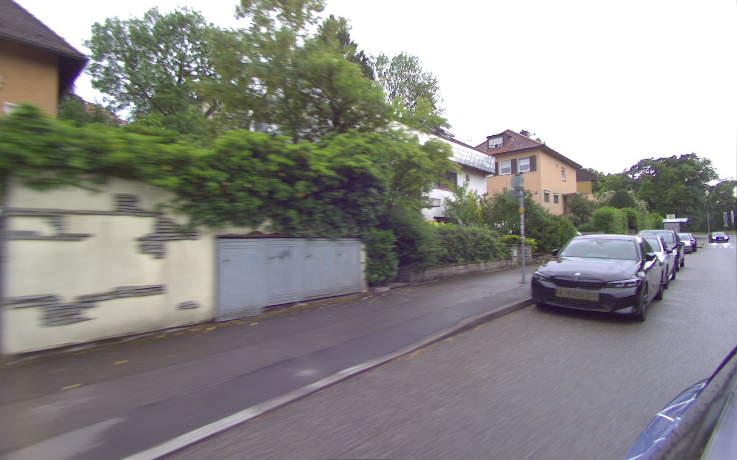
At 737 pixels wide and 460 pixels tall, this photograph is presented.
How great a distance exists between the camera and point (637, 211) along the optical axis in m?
38.0

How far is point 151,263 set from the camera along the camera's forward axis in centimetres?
537

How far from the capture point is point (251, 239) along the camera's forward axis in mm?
6511

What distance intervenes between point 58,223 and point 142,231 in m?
0.93

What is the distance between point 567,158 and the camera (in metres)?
38.8

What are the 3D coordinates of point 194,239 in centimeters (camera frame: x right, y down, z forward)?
(-260, 21, 584)

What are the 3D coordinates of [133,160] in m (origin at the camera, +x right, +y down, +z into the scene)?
(-2.96, -0.81, 4.91)

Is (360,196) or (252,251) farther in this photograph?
(360,196)

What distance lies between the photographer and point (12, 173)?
170 inches

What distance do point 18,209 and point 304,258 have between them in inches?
164

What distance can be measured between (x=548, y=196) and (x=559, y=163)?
5079 mm

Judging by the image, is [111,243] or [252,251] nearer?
[111,243]

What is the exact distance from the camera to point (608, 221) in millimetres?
29818

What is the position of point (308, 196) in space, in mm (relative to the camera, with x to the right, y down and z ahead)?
(-1048, -524, 7232)

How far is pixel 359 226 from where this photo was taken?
856 centimetres

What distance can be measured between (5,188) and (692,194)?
10019cm

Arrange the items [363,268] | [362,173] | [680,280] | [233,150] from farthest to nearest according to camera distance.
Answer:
1. [680,280]
2. [363,268]
3. [362,173]
4. [233,150]

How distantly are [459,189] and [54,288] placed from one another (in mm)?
17986

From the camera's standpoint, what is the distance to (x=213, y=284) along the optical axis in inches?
237

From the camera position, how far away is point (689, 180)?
78.9m

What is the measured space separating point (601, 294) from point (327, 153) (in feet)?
17.6

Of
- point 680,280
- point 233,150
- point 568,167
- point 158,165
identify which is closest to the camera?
point 158,165

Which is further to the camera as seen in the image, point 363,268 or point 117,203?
point 363,268
